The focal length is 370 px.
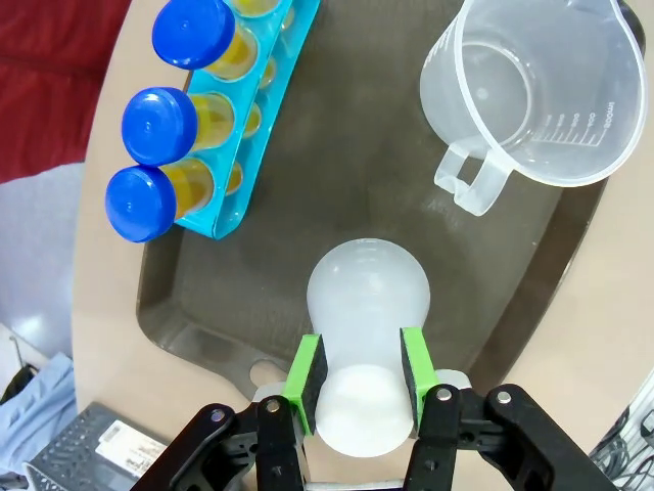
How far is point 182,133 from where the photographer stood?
13.7 centimetres

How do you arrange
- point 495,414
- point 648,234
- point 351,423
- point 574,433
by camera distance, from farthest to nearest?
point 574,433, point 648,234, point 351,423, point 495,414

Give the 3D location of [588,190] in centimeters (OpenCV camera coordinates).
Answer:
(18.2, -4.3, 21.6)

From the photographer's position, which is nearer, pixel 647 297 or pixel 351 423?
pixel 351 423

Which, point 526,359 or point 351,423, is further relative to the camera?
point 526,359

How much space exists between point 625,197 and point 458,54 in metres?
0.231

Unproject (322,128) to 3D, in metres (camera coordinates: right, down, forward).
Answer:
(-0.005, -0.081, 0.237)

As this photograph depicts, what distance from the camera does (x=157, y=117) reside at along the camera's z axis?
0.436 feet

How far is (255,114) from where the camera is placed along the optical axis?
0.203 m

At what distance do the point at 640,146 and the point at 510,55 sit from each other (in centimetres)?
13.9

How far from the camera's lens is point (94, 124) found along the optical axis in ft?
0.815

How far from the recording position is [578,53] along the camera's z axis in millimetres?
145

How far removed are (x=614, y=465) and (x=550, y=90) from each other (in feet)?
2.209

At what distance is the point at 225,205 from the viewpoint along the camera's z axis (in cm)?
21.1

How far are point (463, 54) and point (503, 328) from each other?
203mm

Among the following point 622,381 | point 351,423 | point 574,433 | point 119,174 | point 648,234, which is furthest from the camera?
point 574,433

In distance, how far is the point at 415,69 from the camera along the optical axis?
0.220m

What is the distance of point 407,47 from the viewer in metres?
0.216

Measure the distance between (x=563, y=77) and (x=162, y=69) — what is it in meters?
0.272

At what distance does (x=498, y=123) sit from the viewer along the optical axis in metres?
0.224

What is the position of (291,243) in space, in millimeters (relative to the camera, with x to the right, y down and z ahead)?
(-27, -5, 264)

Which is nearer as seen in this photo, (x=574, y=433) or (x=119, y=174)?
(x=119, y=174)

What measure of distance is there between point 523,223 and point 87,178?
0.349 metres
